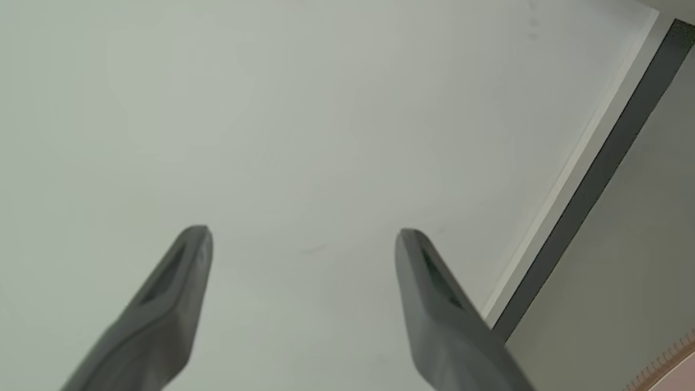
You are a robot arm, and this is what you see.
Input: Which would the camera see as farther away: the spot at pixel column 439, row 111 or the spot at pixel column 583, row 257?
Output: the spot at pixel column 583, row 257
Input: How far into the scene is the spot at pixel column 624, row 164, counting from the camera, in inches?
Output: around 26.1 inches
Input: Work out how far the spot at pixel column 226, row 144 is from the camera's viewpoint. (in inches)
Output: around 22.8 inches
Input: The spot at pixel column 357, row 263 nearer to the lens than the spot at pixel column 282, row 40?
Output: no
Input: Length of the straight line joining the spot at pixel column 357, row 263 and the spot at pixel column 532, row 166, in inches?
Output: around 11.0 inches
